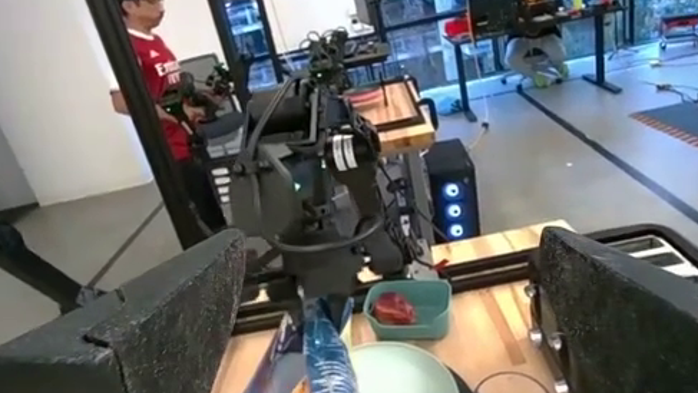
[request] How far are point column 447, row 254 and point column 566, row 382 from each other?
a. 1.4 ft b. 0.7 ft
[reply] a. 1.4 ft
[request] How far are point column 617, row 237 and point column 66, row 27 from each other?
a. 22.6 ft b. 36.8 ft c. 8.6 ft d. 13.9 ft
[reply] d. 13.9 ft
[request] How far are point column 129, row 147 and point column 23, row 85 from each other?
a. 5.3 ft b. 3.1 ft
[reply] b. 3.1 ft
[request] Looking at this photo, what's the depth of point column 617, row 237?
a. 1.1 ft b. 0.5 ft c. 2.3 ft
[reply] c. 2.3 ft
